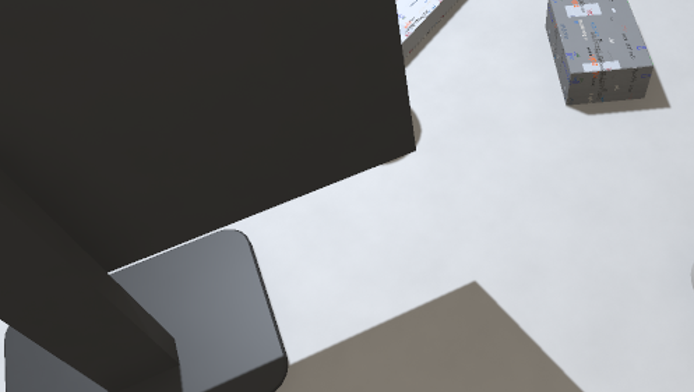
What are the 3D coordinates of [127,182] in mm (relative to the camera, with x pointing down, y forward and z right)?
(-10, 420, -134)

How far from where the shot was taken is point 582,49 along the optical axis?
24.91 inches

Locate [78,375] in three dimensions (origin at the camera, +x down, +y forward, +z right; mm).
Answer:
(147, 577, -218)

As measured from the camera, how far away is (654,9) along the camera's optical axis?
0.718 m

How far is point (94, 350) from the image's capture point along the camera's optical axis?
1.652 ft

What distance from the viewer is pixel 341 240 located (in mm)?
616

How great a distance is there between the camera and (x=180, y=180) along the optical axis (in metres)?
0.434

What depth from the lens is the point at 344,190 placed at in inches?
25.49

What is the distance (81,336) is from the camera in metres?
0.484

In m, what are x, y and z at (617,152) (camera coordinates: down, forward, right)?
(-0.043, 0.614, 0.275)

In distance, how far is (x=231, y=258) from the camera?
2.016ft

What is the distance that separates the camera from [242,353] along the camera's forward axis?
1.838 ft
